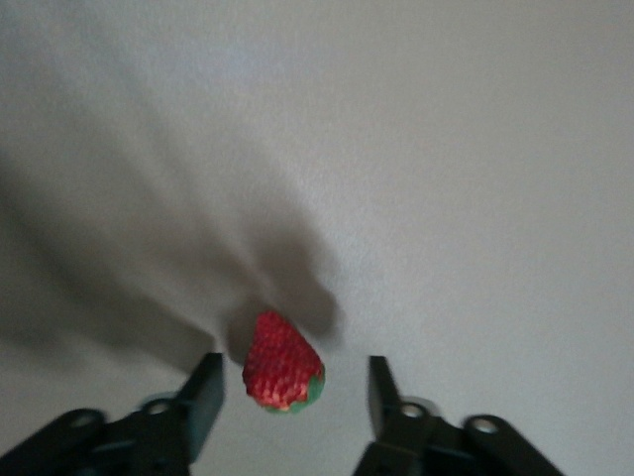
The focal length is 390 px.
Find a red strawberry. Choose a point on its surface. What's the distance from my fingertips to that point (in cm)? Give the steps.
Where the fingertips would meet: at (296, 387), depth ~ 16.4 cm
Red strawberry: at (284, 372), depth ~ 12.4 cm
Ahead = object depth - fingertip depth = 12.4 - 16.4 = -4.0 cm
Right of the fingertips ~ -0.1 cm
Down from the fingertips ~ -2.0 cm
Total distance = sqrt(ahead**2 + right**2 + down**2) = sqrt((-4.0)**2 + (-0.1)**2 + (-2.0)**2) = 4.5 cm
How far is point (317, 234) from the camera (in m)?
0.152
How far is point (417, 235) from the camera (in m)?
0.165
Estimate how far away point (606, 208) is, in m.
0.193
